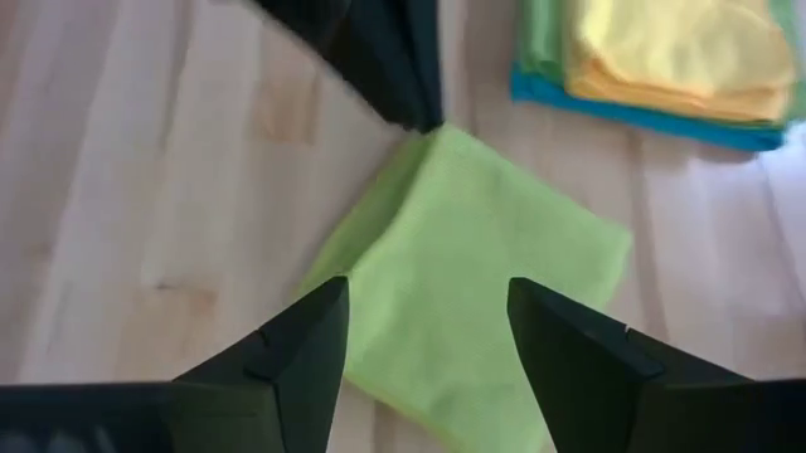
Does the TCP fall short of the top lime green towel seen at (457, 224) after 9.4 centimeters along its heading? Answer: Yes.
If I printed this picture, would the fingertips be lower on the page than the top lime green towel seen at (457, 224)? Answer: Yes.
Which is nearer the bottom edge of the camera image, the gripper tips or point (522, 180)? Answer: The gripper tips.
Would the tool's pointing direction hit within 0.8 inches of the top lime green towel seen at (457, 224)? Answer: No.
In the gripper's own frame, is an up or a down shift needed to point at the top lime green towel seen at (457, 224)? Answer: Down.
